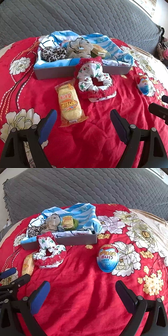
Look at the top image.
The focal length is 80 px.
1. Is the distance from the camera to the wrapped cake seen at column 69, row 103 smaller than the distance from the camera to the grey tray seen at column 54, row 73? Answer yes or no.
yes
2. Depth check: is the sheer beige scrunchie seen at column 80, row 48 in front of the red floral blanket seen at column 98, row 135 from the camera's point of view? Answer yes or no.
no
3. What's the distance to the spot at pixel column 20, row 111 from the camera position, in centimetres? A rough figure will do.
around 13 centimetres
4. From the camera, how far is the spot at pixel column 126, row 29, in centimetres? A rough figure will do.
around 58 centimetres
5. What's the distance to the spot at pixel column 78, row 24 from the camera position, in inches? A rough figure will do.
around 19 inches
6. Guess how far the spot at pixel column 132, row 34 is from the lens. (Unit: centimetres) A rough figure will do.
around 63 centimetres
